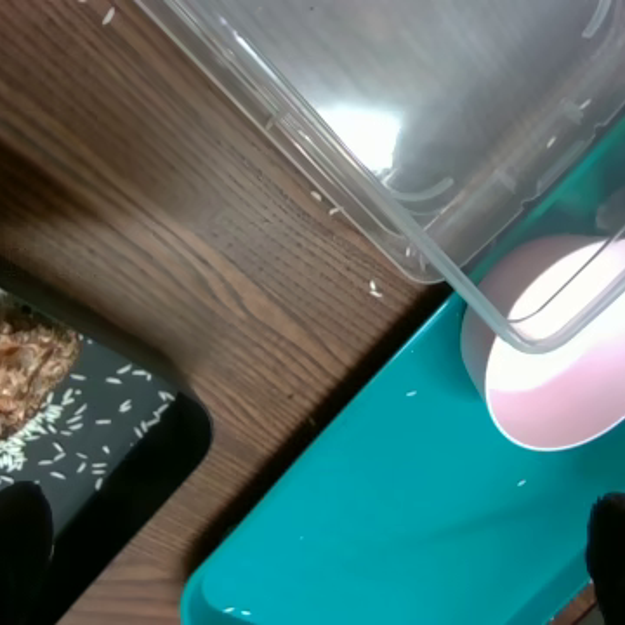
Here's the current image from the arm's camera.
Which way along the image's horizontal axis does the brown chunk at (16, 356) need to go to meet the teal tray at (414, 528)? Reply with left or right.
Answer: right
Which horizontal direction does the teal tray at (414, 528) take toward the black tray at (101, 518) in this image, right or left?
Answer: left
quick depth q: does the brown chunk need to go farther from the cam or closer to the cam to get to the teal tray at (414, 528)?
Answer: farther
